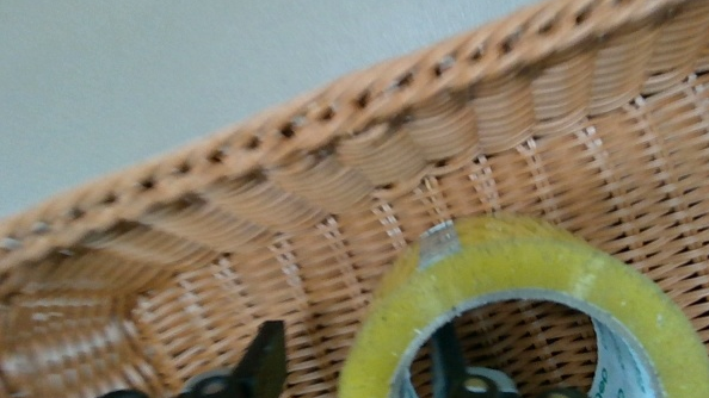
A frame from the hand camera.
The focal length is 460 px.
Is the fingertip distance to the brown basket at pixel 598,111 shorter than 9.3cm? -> no
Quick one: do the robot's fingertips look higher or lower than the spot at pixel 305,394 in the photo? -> higher
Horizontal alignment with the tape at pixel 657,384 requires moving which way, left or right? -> right
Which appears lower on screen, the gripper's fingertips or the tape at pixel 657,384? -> the tape at pixel 657,384
